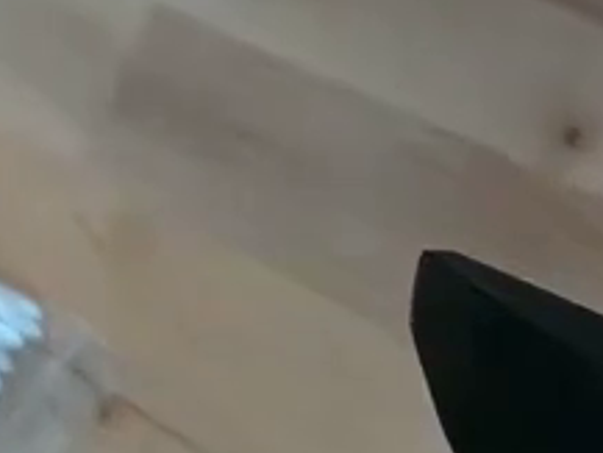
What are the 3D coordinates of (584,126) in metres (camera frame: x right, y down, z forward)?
(0.057, -0.021, 0.201)

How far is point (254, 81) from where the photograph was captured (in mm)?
211

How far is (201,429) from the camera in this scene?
0.218 m

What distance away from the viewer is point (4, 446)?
225mm

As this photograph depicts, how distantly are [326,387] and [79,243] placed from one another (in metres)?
0.067

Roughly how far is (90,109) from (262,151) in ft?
0.144

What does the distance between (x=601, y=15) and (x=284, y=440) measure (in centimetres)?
11.4

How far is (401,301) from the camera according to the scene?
0.687 feet

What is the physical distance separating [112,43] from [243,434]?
0.098 m

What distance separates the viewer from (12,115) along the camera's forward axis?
0.722 ft

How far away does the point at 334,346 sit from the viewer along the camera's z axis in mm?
212

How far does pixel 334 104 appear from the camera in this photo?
0.683ft

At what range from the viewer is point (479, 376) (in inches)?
3.91

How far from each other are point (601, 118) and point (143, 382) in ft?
0.382

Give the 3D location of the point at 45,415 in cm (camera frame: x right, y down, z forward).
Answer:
(-6.4, 4.7, 22.3)

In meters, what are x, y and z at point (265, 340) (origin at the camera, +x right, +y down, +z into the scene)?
(-0.009, 0.026, 0.214)

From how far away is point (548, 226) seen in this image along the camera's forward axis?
0.204m

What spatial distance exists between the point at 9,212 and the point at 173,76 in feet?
0.179
